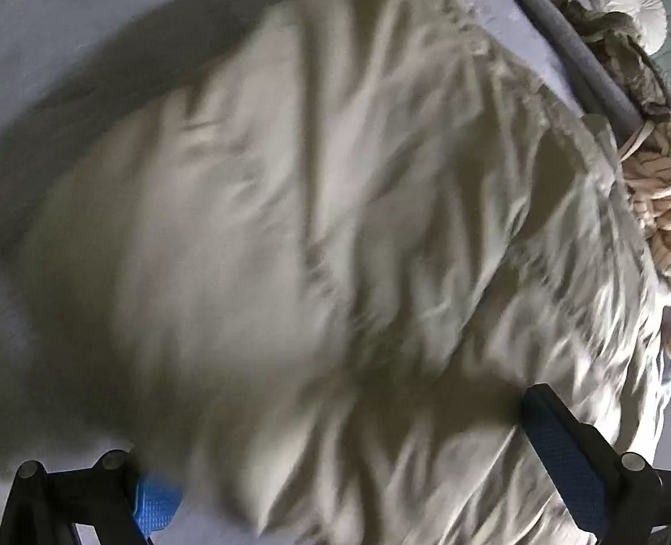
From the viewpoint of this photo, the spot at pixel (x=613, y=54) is 30 cm away.
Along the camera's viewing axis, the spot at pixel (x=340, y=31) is 9 cm out.
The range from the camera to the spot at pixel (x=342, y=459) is 8 cm.
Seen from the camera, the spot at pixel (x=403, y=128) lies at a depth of 10 cm.
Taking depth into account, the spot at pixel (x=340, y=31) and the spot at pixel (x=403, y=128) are 4 cm apart.
